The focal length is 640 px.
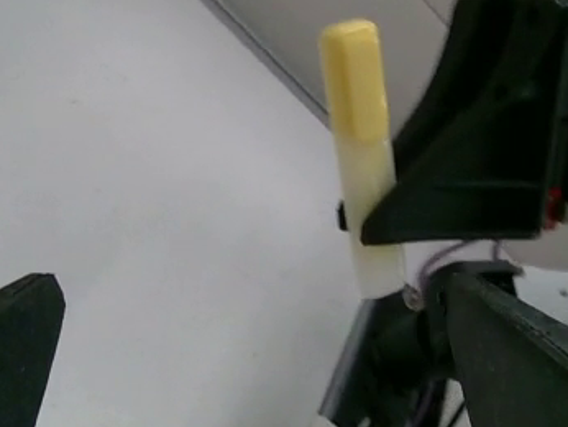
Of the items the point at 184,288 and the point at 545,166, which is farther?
the point at 184,288

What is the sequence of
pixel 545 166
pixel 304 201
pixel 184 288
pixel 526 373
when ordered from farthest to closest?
1. pixel 304 201
2. pixel 184 288
3. pixel 545 166
4. pixel 526 373

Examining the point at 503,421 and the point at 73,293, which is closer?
the point at 503,421

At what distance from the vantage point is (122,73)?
574 millimetres

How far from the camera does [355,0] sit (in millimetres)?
729

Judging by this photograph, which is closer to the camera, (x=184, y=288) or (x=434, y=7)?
(x=184, y=288)

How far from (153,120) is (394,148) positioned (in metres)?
0.336

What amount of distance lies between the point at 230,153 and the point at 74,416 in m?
0.293

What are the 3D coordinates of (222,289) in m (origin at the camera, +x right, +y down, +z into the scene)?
(-0.051, 0.063, 0.526)

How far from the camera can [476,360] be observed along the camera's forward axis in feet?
0.425

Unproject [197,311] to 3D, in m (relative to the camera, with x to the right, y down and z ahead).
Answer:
(-0.067, 0.076, 0.500)

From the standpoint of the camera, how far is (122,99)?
55.8 cm

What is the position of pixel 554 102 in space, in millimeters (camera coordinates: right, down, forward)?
(110, -45, 263)

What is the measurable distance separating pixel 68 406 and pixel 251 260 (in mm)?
211

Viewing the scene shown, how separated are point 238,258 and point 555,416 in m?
0.470

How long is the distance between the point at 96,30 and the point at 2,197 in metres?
0.209

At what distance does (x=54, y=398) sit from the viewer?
398 millimetres

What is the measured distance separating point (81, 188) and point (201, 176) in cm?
11.9

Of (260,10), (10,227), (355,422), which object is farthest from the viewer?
(260,10)

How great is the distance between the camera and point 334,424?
0.526 m

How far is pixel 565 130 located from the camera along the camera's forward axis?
0.271 m

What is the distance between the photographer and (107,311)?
451 millimetres

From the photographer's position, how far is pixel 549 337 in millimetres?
101
